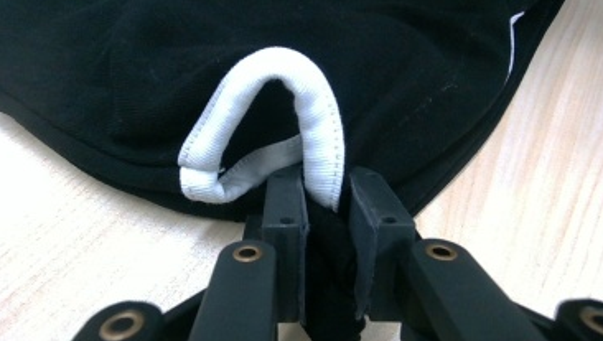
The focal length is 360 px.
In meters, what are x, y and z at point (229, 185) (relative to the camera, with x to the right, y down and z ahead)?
(-0.022, 0.004, 0.108)

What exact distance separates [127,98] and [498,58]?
169 mm

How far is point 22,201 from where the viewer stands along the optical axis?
119 mm

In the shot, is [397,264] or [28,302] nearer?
[397,264]

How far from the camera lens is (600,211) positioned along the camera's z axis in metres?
0.14

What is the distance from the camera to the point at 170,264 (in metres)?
0.11

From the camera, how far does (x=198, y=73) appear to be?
120 millimetres

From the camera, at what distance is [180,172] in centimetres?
10.9

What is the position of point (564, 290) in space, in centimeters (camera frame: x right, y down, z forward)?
(8.6, 3.9, 11.8)

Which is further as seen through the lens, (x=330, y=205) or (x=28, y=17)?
(x=28, y=17)

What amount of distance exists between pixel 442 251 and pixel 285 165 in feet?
0.19

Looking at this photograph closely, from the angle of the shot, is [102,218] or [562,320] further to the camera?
[102,218]

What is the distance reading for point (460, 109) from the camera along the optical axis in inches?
6.11

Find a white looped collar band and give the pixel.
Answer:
(264, 130)

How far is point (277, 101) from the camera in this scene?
11.9 cm

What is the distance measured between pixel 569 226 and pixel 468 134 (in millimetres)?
49

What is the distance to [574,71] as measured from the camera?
182 millimetres

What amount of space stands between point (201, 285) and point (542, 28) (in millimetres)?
216
